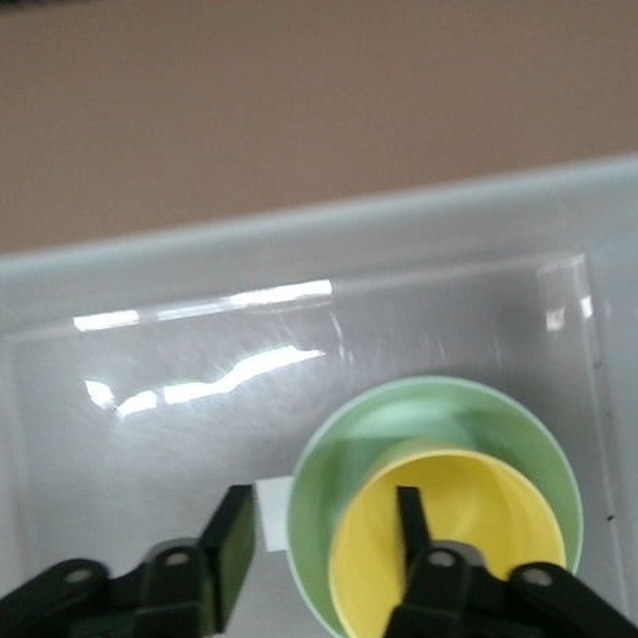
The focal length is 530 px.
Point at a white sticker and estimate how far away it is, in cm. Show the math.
Pixel: (272, 512)
Opposite edges: (273, 478), (273, 552)
Size in pixels = 552 - 478 = 74 px
Physical size ~ 3.7 cm
Distance from the camera = focal length * physical size / size in pixels = 530 * 3.7 / 74 = 26.5 cm
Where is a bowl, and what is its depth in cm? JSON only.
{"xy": [435, 413], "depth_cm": 23.6}
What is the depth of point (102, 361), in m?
0.266
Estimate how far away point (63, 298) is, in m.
0.218
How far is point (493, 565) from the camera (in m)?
0.219
